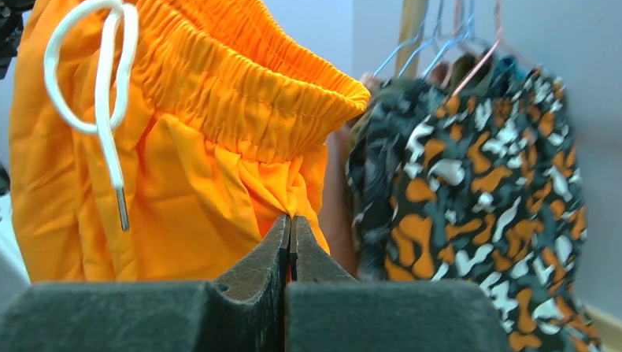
dist the orange-black-white patterned garment located at x=475, y=193 to the spot at pixel x=281, y=199? Report lengths in cm. Roughly is fine.
approximately 35 centimetres

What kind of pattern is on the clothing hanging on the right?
It has a camouflage-like pattern of irregular blotches in orange and white on a dark background.

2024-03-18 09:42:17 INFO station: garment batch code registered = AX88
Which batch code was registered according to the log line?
AX88

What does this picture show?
A bright orange garment with a white drawstring is held up in front of a dark gripper, with patterned clothes on hangers behind it.

How far does the orange-black-white patterned garment located at x=475, y=193 lie from the point of view of this shot? Report lengths in cm. Roughly is fine.
approximately 43 centimetres

Please report the distance between the lens and the spot at pixel x=484, y=197. Report lengths in cm. Roughly is fine.
approximately 42 centimetres

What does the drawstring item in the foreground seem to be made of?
Thin, smooth fabric

I want to know how far the spot at pixel x=281, y=199 is from the camera. Report lengths in cm. Roughly is fine.
approximately 15 centimetres

